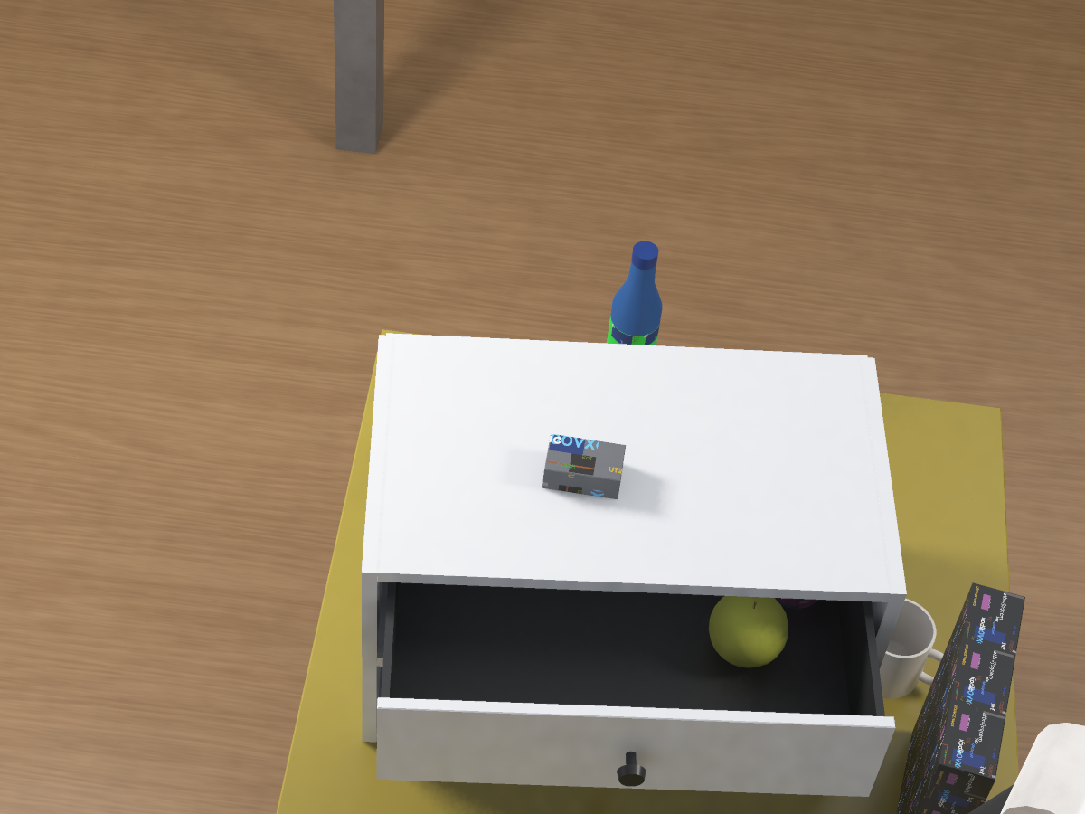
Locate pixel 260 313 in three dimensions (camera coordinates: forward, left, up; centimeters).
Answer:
(337.7, 47.3, 15.7)

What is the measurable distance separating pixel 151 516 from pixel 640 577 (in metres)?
1.35

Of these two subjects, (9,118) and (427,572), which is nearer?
(427,572)

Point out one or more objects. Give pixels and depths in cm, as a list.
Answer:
- box (965, 709): 189.4 cm

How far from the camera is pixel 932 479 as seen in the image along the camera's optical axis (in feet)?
8.00

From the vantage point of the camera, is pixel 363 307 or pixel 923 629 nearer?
pixel 923 629

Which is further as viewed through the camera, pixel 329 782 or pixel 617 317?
pixel 617 317

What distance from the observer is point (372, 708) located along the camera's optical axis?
6.906 feet

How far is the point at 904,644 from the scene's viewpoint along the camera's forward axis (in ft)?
7.46

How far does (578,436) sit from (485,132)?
5.735ft

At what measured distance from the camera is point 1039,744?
1.66 m

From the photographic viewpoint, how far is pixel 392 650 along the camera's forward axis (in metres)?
1.95

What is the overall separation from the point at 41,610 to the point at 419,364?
1133 millimetres

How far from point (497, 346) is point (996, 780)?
0.72 meters

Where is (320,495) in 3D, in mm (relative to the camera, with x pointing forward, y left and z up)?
(3144, 347, -138)

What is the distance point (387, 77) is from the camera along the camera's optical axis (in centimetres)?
377.6

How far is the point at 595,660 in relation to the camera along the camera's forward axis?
2043 millimetres

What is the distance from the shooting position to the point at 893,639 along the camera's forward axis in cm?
227.9
